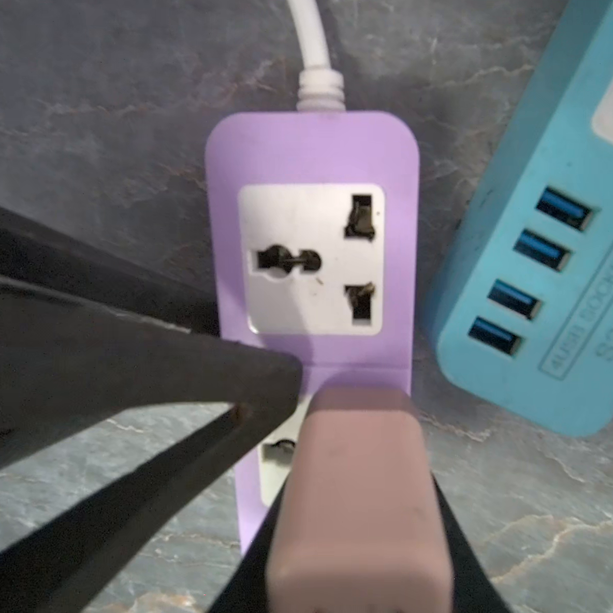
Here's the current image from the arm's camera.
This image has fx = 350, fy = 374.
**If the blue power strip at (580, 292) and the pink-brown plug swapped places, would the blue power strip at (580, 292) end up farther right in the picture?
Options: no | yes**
no

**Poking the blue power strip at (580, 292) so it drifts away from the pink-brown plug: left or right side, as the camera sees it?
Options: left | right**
left

